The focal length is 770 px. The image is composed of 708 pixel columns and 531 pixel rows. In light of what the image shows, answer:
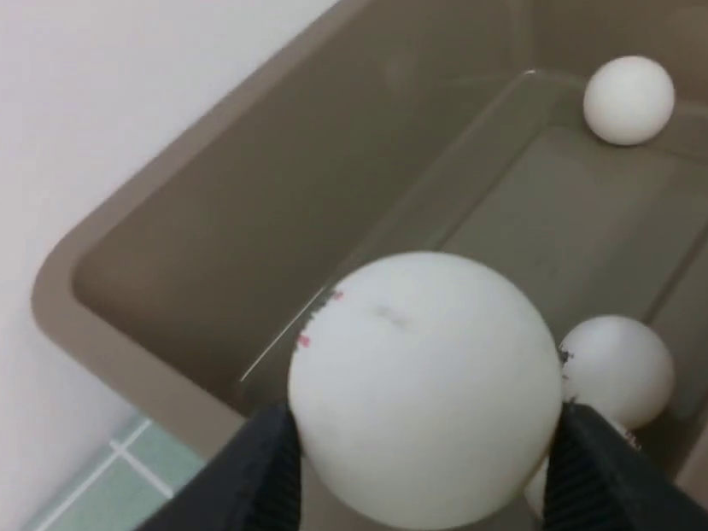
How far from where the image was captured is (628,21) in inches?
15.47

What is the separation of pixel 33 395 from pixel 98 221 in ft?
0.269

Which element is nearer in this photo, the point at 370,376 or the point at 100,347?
the point at 370,376

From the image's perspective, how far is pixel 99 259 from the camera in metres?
0.296

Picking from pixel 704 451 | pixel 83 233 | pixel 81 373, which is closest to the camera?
pixel 704 451

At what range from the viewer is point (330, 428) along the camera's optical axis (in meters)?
0.104

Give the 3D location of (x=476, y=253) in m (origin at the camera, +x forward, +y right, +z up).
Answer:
(0.369, 0.059, 0.006)

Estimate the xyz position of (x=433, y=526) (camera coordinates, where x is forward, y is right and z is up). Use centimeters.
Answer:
(10.4, 1.1, -3.5)

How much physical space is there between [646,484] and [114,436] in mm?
306

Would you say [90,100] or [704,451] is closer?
[704,451]

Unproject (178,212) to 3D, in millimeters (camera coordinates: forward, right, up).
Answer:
(314, -70, 21)

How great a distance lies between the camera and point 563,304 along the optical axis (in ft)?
1.096

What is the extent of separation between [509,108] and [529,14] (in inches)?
2.05

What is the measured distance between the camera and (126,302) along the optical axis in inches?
11.97

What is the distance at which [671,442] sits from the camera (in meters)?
0.274

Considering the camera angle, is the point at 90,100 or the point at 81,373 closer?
the point at 90,100

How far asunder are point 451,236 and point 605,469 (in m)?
0.292

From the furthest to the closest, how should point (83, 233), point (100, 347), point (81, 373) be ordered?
point (81, 373), point (83, 233), point (100, 347)

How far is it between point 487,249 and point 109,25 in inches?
7.47

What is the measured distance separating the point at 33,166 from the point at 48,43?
45mm

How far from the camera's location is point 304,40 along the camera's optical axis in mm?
340

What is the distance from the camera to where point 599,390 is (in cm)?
25.5

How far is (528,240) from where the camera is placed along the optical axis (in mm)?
364
